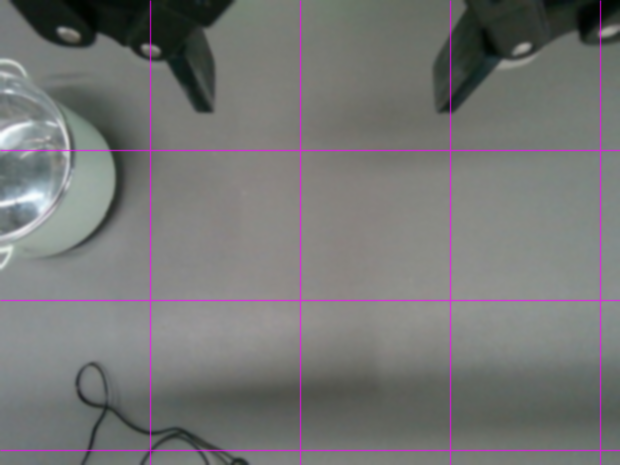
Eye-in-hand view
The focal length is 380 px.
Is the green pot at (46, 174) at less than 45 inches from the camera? Yes
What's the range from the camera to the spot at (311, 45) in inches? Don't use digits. Twenty-six inches
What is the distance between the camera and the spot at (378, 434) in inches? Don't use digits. Twenty-three inches
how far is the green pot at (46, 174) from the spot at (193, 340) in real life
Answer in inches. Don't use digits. Fourteen inches
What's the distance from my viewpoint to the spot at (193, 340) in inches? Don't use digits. Twenty-four inches
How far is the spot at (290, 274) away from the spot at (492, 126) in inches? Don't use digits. Seventeen inches
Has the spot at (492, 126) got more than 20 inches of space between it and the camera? Yes
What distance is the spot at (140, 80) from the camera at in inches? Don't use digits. Twenty-six inches
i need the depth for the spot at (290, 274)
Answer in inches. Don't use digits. Twenty-four inches
